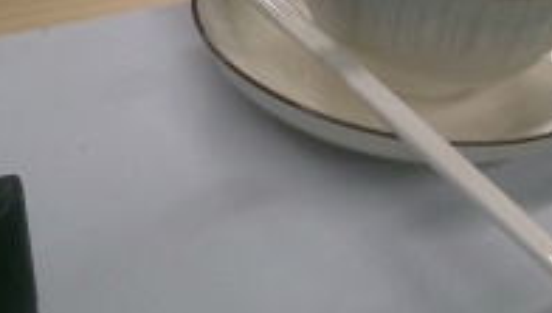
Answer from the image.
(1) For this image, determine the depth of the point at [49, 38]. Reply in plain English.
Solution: The point at [49, 38] sits 28.1 cm from the camera.
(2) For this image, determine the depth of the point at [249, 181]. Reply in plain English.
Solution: The point at [249, 181] sits 22.1 cm from the camera.
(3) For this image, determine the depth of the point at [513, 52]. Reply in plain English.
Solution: The point at [513, 52] sits 20.6 cm from the camera.
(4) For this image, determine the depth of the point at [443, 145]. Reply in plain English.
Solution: The point at [443, 145] sits 18.9 cm from the camera.
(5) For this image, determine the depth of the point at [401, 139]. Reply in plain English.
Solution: The point at [401, 139] sits 19.7 cm from the camera.
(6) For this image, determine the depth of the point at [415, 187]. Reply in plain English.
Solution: The point at [415, 187] sits 22.5 cm from the camera.
